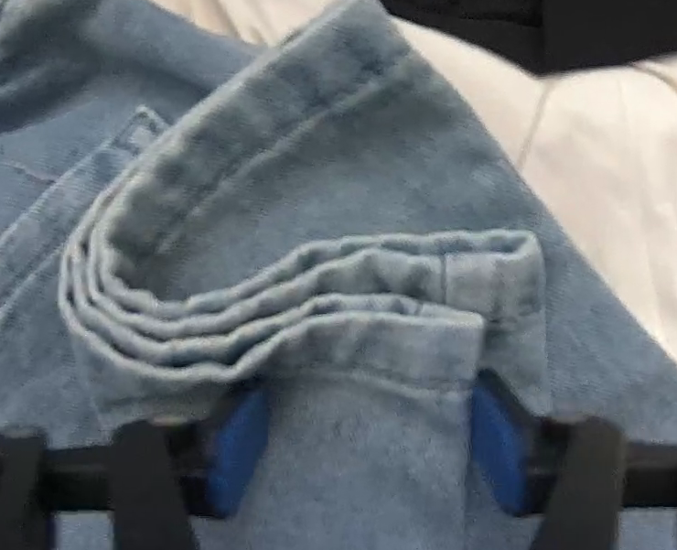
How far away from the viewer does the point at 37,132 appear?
0.167 m

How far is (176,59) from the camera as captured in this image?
0.536ft

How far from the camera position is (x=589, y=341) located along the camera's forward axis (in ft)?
0.517

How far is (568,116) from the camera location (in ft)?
0.705

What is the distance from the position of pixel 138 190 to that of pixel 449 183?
70mm

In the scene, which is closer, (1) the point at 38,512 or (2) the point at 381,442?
(1) the point at 38,512

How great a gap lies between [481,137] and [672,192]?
0.325 ft

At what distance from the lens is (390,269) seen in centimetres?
14.0

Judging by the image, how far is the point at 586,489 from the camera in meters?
0.078

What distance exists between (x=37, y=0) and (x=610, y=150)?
183 millimetres

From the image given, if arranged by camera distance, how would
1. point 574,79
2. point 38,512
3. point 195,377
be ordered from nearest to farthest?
point 38,512
point 195,377
point 574,79

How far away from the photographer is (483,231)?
0.508 feet

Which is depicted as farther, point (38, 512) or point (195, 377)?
point (195, 377)

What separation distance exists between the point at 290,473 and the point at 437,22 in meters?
0.156

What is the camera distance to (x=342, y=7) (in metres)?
0.137

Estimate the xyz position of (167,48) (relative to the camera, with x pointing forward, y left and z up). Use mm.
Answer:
(163, 44, 57)

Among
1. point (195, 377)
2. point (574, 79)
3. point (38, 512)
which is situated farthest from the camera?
point (574, 79)

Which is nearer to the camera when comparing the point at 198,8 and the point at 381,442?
the point at 381,442

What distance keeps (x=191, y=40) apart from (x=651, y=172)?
0.503 feet

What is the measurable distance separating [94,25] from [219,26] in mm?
68

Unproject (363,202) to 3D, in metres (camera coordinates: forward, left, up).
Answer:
(0.156, -0.006, 0.017)

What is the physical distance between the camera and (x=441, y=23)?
21.9cm

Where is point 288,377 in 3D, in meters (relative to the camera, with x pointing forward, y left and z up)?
(0.141, 0.010, -0.021)
